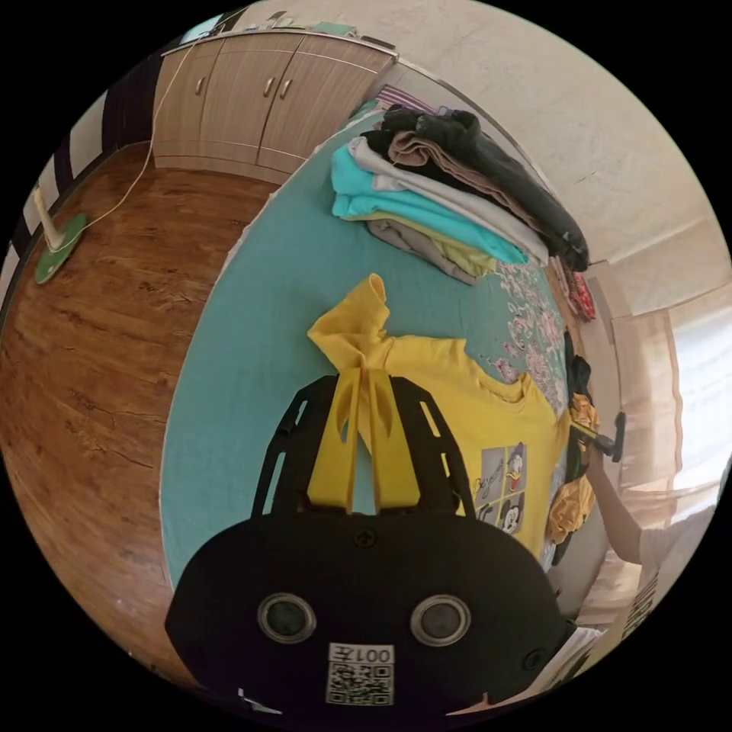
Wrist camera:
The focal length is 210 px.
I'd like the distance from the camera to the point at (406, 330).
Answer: 11.7 inches
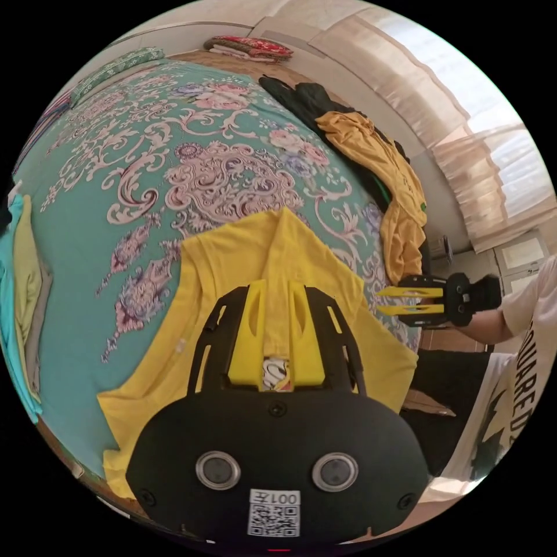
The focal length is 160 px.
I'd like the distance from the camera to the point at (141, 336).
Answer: 6.0 inches
